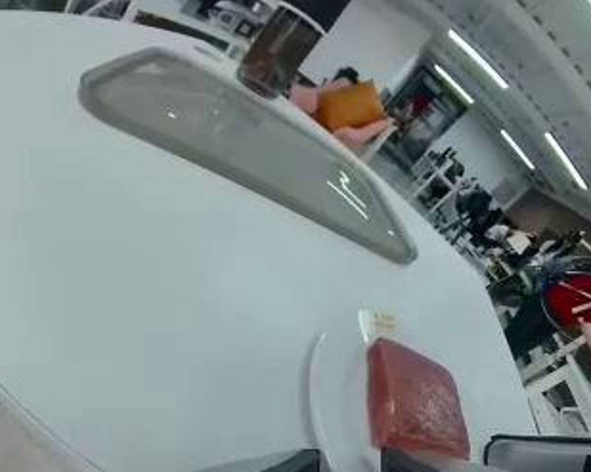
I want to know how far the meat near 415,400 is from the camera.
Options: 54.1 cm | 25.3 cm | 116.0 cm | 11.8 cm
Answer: 11.8 cm
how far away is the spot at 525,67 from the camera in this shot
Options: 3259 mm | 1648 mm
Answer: 3259 mm
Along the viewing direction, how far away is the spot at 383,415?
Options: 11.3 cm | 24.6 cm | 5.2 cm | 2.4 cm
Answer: 11.3 cm
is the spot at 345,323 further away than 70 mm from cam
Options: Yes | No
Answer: Yes
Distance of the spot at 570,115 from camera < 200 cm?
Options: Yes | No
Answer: No
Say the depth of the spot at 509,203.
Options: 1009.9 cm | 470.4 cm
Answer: 470.4 cm
